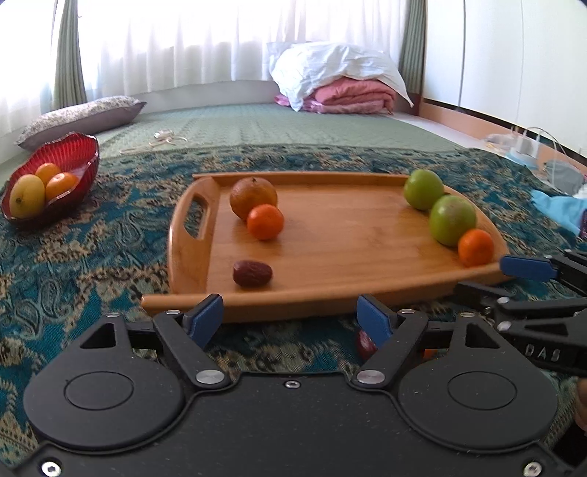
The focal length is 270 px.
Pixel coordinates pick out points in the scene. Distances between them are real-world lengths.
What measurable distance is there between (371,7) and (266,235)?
187.5 cm

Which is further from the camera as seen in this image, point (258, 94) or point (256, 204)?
point (258, 94)

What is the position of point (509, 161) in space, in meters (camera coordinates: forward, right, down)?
(0.628, 0.676, -0.216)

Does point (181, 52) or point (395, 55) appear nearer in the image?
point (181, 52)

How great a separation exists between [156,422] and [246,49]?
5.633ft

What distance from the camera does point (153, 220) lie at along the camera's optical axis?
1.001 ft

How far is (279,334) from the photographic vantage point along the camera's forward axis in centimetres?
18.6

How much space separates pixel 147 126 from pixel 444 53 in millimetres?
1634

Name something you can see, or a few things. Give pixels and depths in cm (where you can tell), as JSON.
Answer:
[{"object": "wooden tray", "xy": [330, 286]}, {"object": "larger brownish orange", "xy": [253, 197], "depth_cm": 27.8}, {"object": "patterned blanket", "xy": [92, 264], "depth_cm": 22.6}, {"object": "tangerine", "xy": [265, 222], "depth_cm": 25.9}, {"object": "date", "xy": [252, 273], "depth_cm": 20.8}, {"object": "small orange", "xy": [476, 247], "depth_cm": 22.7}]

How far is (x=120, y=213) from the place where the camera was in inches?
12.21

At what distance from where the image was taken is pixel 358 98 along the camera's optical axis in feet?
4.100

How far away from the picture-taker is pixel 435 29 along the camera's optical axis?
3.832 feet

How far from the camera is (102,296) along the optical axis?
0.193 metres

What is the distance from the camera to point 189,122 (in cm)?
97.3

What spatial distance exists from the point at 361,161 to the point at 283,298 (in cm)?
44.1

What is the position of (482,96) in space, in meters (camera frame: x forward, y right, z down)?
(1.007, 0.966, -0.679)

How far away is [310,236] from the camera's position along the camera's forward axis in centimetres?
28.6

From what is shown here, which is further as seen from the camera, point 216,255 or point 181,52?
point 181,52
